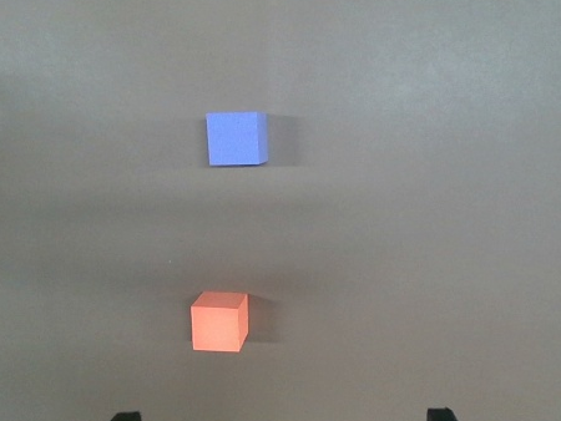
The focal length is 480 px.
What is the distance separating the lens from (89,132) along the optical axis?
2.155ft

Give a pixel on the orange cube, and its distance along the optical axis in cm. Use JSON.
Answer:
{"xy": [217, 321], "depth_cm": 61.6}

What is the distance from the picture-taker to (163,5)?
0.61m

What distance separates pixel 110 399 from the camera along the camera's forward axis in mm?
730

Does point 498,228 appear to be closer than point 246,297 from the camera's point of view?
Yes

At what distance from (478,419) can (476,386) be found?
5.2cm

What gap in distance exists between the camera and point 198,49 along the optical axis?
2.020ft

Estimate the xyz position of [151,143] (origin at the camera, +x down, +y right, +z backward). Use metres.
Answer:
(-0.085, -0.166, -0.647)

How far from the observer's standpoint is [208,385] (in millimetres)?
701

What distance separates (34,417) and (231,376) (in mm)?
328

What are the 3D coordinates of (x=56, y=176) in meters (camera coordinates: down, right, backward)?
(-0.045, -0.300, -0.675)

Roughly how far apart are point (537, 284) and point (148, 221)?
525mm

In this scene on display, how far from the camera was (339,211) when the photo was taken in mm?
626

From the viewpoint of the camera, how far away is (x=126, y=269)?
2.249ft

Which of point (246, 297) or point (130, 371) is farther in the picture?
point (130, 371)

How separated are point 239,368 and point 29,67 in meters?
0.49

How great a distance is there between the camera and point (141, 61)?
0.63 m

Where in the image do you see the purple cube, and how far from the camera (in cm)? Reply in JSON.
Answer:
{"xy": [236, 140], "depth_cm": 57.0}

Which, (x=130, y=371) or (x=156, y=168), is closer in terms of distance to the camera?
(x=156, y=168)
